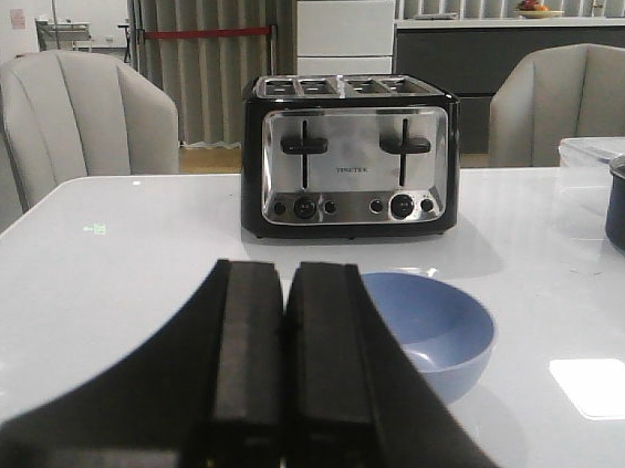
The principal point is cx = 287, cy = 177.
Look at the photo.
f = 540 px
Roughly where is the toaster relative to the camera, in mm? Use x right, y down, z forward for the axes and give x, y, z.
[73, -25, 630]

